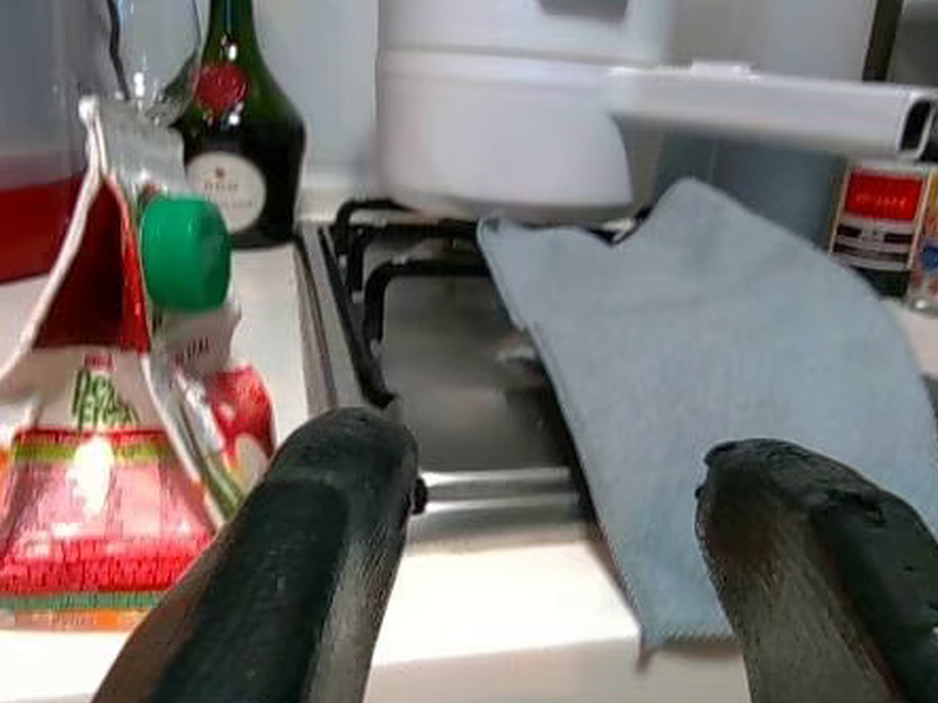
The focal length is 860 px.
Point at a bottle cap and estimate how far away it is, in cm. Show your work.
Location: (185, 240)
Opposite edges: (185, 197), (185, 312)
Size in pixels = 312 - 197 = 115 px
Actual size ≈ 2.6 cm
Distance = focal length * actual size / size in pixels = 860 * 2.6 / 115 = 19.4 cm
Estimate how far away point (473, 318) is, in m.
0.40
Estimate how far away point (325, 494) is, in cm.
7.7
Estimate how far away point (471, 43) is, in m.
0.47
